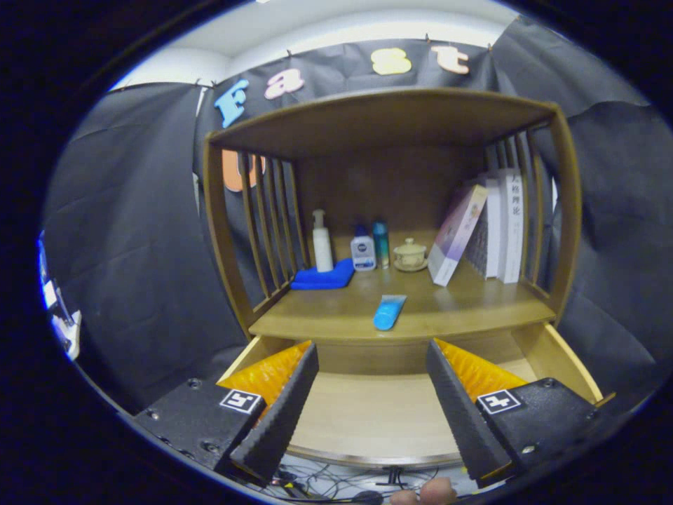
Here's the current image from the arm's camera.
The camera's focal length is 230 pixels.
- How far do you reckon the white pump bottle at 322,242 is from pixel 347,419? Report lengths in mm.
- around 469 mm
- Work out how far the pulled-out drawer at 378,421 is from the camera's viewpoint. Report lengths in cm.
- around 23.4 cm
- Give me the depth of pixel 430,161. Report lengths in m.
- around 0.503 m
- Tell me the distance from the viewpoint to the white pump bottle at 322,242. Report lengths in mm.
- around 592 mm
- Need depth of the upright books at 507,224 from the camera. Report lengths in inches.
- around 13.2 in
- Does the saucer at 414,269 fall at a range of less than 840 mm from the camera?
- yes
